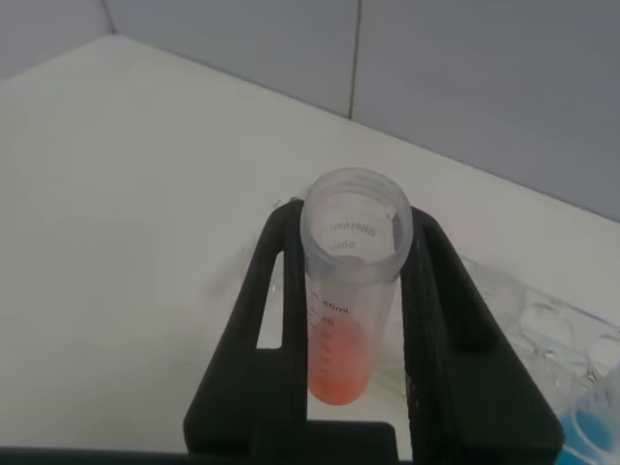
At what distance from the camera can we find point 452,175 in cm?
41.6

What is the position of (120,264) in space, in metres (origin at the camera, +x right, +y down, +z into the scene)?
(-0.161, 0.027, 0.359)

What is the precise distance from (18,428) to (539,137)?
456mm

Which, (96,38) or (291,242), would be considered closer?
(291,242)

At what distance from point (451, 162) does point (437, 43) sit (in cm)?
11.8

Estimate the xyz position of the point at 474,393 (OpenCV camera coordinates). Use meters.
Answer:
(0.029, 0.028, 0.072)

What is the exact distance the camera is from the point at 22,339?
0.314m

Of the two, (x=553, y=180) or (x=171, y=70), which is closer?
(x=553, y=180)

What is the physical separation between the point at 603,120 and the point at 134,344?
403 millimetres

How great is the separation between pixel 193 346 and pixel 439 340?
25.8 centimetres

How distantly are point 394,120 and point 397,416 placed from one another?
29.5 cm

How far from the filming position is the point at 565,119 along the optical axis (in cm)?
34.4

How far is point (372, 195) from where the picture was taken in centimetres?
11.6

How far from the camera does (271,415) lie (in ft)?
0.229

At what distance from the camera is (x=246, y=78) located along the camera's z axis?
523 mm

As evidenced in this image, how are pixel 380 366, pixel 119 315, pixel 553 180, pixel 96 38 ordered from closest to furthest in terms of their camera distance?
1. pixel 380 366
2. pixel 119 315
3. pixel 553 180
4. pixel 96 38

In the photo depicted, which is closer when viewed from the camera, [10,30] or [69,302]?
[69,302]

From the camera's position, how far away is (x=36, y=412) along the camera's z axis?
27.8 centimetres

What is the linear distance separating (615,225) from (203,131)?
0.425 meters

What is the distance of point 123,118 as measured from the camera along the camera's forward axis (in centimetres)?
50.0

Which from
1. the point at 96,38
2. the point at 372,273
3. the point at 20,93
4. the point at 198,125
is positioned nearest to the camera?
the point at 372,273

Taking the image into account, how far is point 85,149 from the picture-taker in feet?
1.523

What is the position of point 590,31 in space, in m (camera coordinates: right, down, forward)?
(0.202, -0.145, 0.297)
